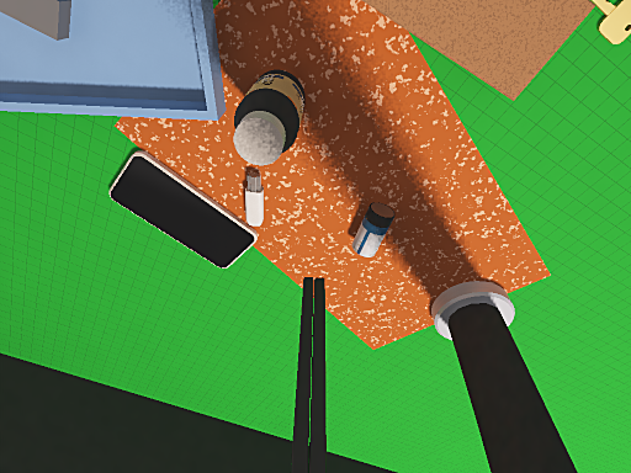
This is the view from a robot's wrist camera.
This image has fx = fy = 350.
Compute the depth of the plug at column 254, row 200 in camera coordinates.
=> Its depth is about 32.9 cm.
Range to the bottle at column 269, row 117?
=> About 20.6 cm.
The block at column 41, row 15 from the plug at column 254, row 200, distance?
=> About 20.0 cm apart.
Taking 20 cm as the threshold, is the phone at column 181, row 211 beyond it from the camera? Reply YES or NO.
=> YES.
I'm checking: the block at column 41, row 15 further than 40 cm from the camera? Reply YES or NO.
=> NO.
